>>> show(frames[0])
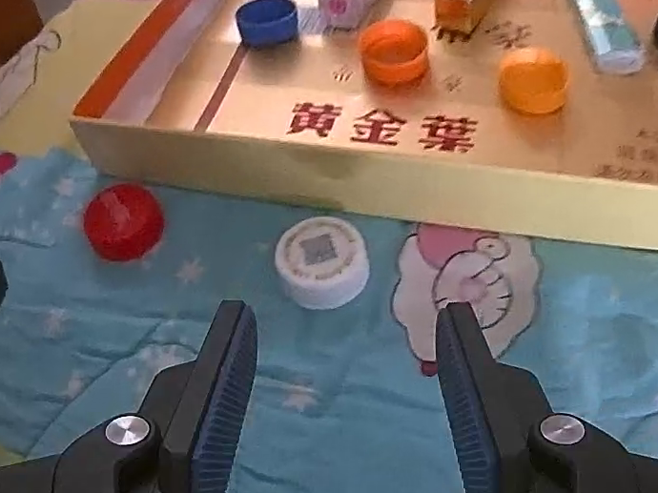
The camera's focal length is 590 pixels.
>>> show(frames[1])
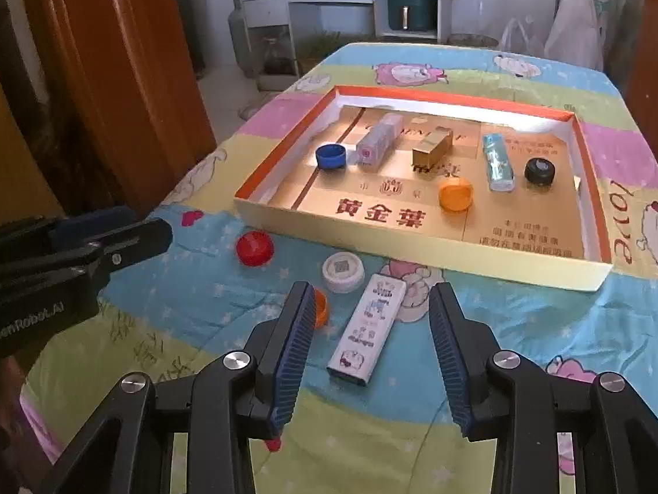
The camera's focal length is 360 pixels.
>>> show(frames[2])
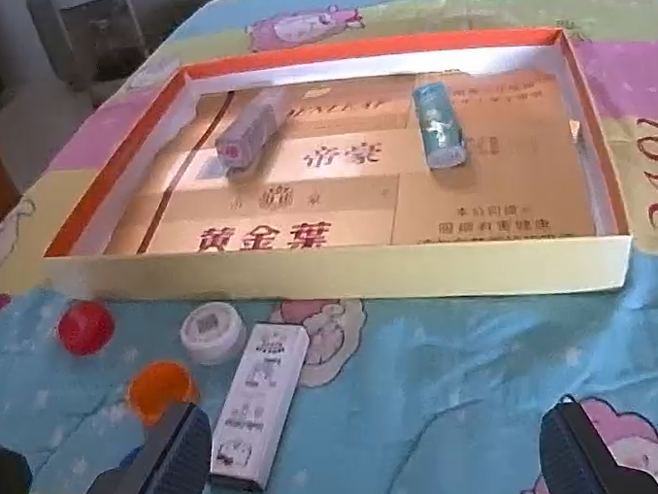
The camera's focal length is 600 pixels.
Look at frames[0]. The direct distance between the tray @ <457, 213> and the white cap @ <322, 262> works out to 5cm.
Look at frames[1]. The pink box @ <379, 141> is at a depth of 35cm.
